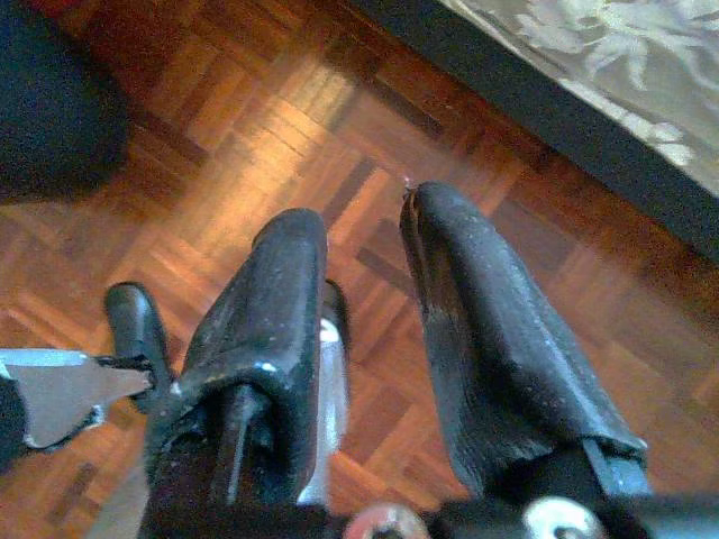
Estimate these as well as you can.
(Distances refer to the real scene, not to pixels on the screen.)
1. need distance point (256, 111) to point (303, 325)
about 64.5 cm
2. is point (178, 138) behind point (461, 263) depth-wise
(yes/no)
yes
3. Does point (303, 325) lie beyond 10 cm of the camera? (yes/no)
no
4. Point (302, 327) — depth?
about 6.2 cm
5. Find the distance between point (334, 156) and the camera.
about 65.1 cm
